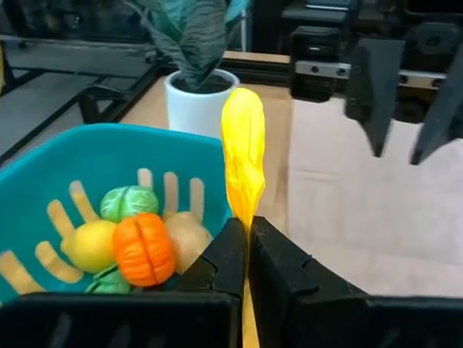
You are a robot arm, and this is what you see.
Q: In a vertically flipped version of this photo, is the orange ribbed toy pumpkin on the left or right?
[A] right
[B] left
A: B
Q: Which border of the frame, left or right, lies nearest the orange ribbed toy pumpkin?
[A] left
[B] right
A: A
Q: Which way should the gripper drift, right or left, to steer clear of the small yellow fruit located at <89, 246>?
[A] left
[B] right
A: B
